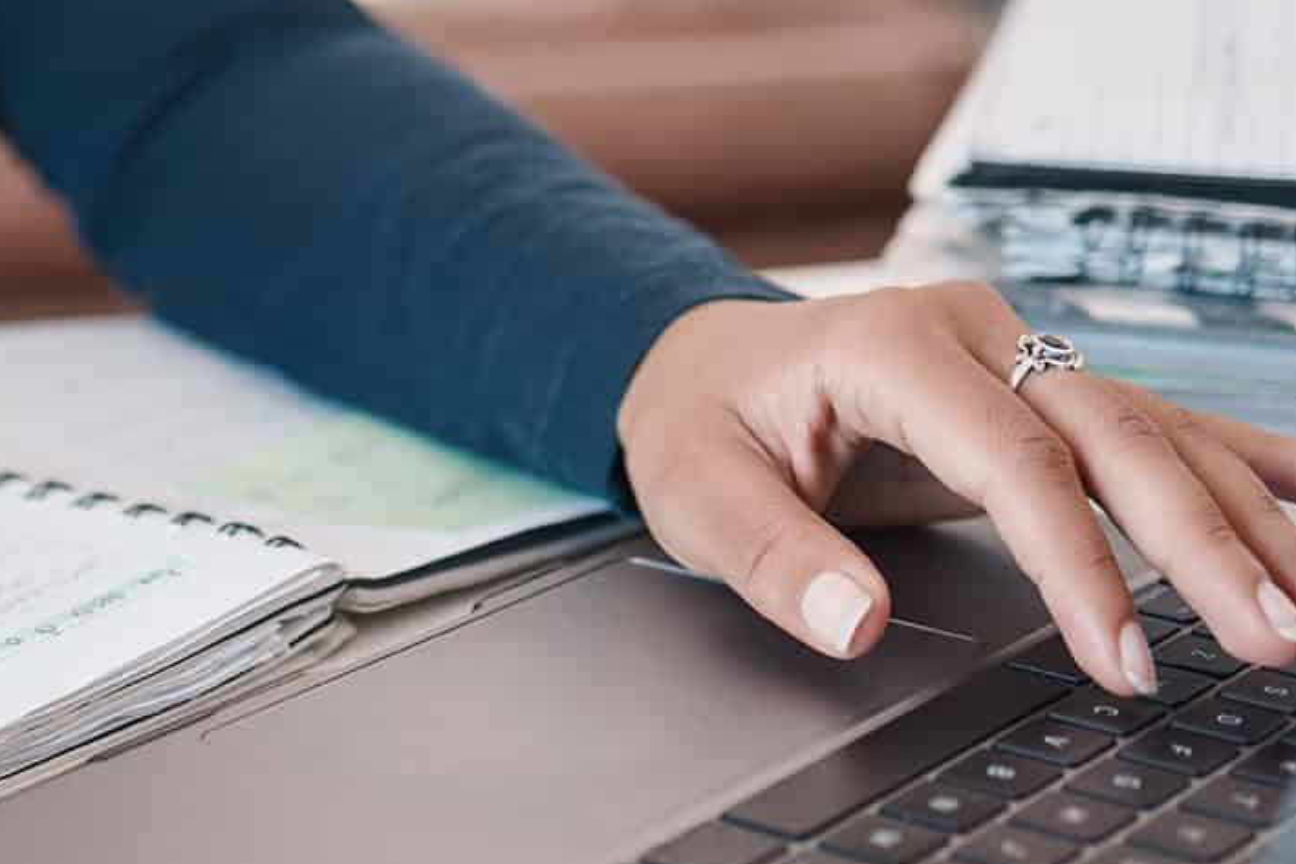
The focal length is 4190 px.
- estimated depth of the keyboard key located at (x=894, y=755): 77.0 centimeters
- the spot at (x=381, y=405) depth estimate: 106.1 centimeters
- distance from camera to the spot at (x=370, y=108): 114.4 centimeters
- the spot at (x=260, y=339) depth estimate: 112.1 centimeters
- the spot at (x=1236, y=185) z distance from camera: 103.7 centimeters
